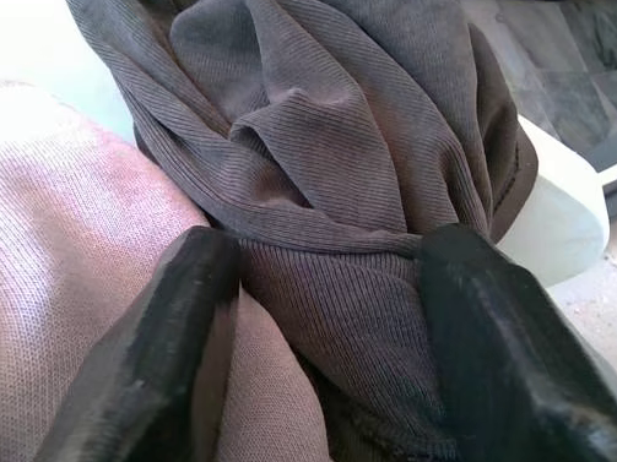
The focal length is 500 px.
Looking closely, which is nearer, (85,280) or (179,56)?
(85,280)

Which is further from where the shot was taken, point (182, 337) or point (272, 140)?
point (272, 140)

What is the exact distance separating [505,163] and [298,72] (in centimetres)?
7.3

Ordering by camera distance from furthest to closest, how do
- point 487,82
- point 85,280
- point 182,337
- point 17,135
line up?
point 487,82, point 17,135, point 85,280, point 182,337

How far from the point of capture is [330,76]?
0.109m

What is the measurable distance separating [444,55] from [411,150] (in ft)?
0.091

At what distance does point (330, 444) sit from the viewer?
0.102 metres

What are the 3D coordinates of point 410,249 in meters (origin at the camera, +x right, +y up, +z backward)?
(0.020, -0.004, -0.099)

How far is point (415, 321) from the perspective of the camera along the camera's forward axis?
0.310 feet

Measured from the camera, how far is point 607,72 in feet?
4.009

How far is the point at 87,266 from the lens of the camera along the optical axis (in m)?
0.093

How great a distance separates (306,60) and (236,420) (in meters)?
0.076

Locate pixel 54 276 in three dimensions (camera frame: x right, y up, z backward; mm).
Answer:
(-45, -8, -85)

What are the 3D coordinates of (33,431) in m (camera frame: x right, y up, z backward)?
(-0.039, -0.028, -0.069)

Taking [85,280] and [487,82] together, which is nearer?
[85,280]

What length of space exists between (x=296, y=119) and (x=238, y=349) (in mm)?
47

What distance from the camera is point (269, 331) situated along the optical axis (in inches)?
3.77

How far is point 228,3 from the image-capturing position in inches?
4.75

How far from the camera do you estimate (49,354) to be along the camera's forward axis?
0.248 feet

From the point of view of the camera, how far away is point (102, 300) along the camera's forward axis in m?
0.090

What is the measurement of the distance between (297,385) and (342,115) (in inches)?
2.15

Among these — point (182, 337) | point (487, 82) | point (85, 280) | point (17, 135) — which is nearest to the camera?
point (182, 337)

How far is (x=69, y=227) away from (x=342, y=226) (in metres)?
0.055
